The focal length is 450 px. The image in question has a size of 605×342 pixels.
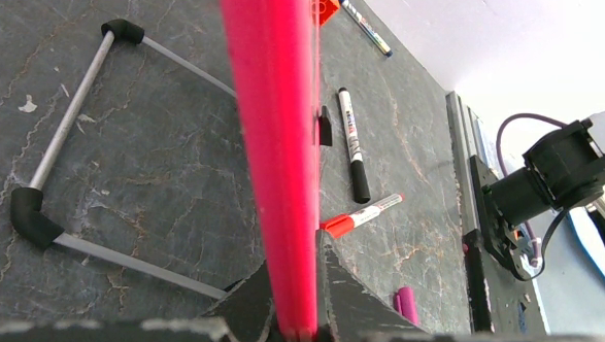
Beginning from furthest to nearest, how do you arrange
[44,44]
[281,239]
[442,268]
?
[442,268]
[44,44]
[281,239]

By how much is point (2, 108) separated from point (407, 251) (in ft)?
0.993

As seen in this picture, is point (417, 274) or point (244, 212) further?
point (417, 274)

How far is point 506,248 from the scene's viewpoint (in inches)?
20.41

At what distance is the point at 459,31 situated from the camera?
75.7 cm

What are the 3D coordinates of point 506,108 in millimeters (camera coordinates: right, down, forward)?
(384, -117, 834)

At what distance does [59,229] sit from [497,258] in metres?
0.460

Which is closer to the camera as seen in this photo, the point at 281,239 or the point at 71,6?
the point at 281,239

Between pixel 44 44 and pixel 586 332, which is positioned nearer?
pixel 44 44

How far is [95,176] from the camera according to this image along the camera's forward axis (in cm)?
21.1

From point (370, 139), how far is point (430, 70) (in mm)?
418

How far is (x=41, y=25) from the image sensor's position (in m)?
0.236

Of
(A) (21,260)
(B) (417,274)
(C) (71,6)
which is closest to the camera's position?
(A) (21,260)

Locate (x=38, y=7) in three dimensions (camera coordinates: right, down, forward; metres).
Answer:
(-0.141, -0.087, 0.241)

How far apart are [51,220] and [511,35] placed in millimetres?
767

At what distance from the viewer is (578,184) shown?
487mm

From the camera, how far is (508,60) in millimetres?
774

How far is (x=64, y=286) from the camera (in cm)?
17.4

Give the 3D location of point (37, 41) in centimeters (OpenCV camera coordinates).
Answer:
(-13.5, -6.6, 23.0)

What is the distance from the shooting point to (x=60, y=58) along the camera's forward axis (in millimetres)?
233

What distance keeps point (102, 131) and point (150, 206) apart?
0.151 feet

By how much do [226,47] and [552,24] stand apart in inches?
24.19

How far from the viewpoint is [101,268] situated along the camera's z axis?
0.189 m
